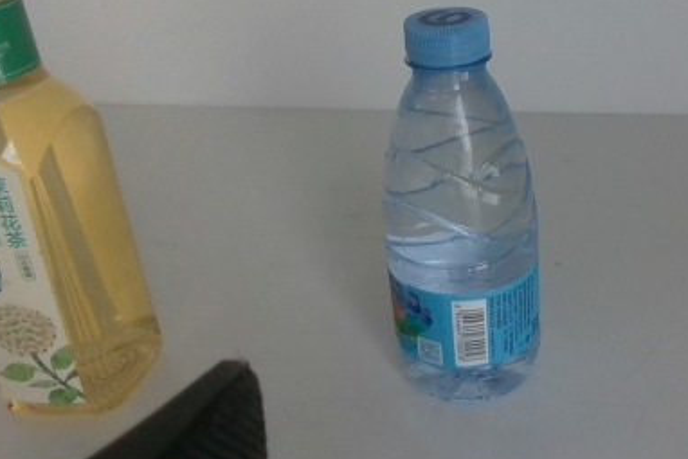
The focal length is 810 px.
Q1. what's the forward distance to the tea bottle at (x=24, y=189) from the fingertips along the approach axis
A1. 180 millimeters.

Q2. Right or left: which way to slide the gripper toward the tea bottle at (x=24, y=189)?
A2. Left.

